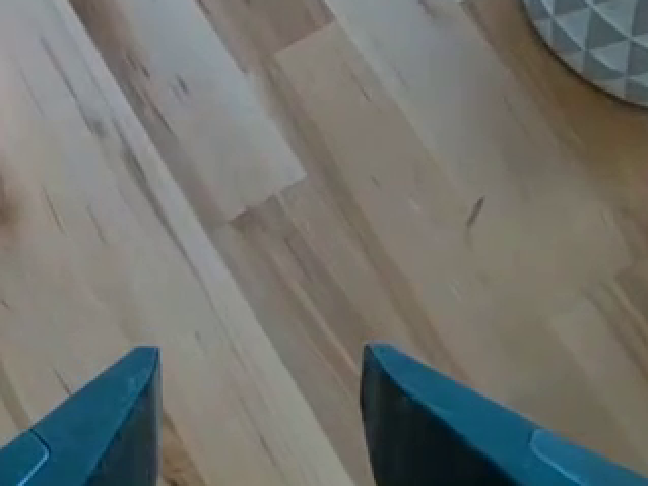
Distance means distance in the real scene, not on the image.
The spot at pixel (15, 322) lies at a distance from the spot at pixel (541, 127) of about 211 mm.
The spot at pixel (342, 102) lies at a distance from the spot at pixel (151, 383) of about 191 mm.
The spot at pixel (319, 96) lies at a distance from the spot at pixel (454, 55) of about 55 mm.
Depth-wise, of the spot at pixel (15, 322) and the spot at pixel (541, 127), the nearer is the spot at pixel (15, 322).
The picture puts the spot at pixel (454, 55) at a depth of 271 mm.
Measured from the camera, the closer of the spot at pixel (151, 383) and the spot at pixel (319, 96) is the spot at pixel (151, 383).
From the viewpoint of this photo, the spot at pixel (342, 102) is 261 mm away.
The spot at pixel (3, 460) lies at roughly 61 mm from the camera.
